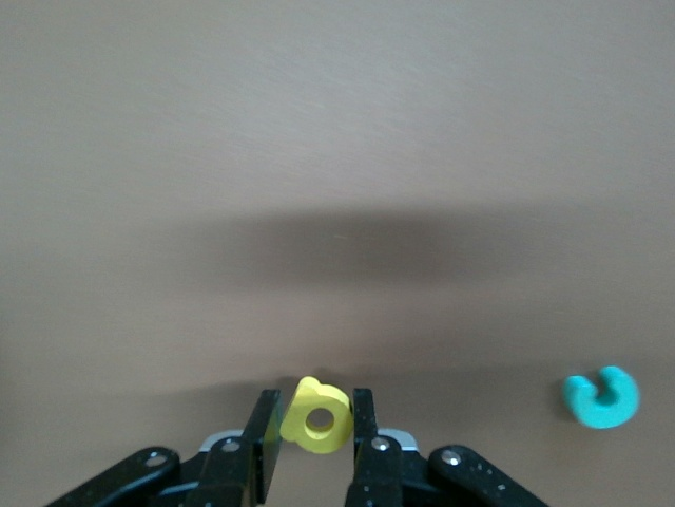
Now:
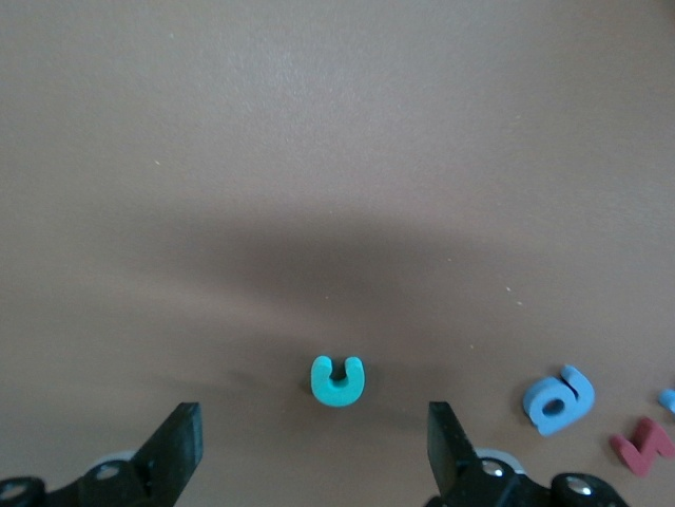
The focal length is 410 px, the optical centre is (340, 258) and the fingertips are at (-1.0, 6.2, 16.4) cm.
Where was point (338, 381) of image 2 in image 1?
[600, 400]
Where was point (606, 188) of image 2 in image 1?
out of view
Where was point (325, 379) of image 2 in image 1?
[590, 403]
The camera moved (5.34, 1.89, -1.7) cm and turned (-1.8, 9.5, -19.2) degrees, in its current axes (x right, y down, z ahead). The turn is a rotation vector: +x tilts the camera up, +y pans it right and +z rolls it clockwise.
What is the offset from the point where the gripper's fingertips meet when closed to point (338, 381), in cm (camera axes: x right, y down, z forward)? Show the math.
Same point in image 1: (600, 400)
Lens distortion: small
With the camera's turn undone = (600, 400) rotated by (1.8, -9.5, 19.2) degrees = (460, 436)
Shift in x = 460 − 338 = 122 px
Pixels from centre = 460 − 340 = 120 px
Depth = (focal length × move right − pixels from centre × move ahead) ÷ shift = (410 × 5.34 − 120 × (-1.7)) ÷ 122 = (2189.4 − (-204)) ÷ 122 = 2393.4 ÷ 122 = 19.6 cm
Right of the camera = (x − centre x) × depth ÷ focal length = (338 − 340) × 19.6 ÷ 410 = -0.1 cm
Down from the camera = (y − centre y) × depth ÷ focal length = (381 − 258) × 19.6 ÷ 410 = 5.9 cm
Offset = (right, down, depth) − fingertips = (-0.1, 5.9, 19.6) − (-1.0, 6.2, 16.4) = (0.9, -0.3, 3.2) cm
Between the fingers? no
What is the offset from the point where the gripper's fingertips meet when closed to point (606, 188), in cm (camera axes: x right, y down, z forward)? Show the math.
Same point in image 1: out of view, so can't triangulate
Estimated depth ≈ 18.3 cm
Right of the camera = (x − centre x) × depth ÷ focal length = (606 − 340) × 18.3 ÷ 410 = 11.9 cm
Down from the camera = (y − centre y) × depth ÷ focal length = (188 − 258) × 18.3 ÷ 410 = -3.1 cm
Offset = (right, down, depth) − fingertips = (11.9, -3.1, 18.3) − (-1.0, 6.2, 16.4) = (12.9, -9.3, 1.9) cm
Between the fingers? no
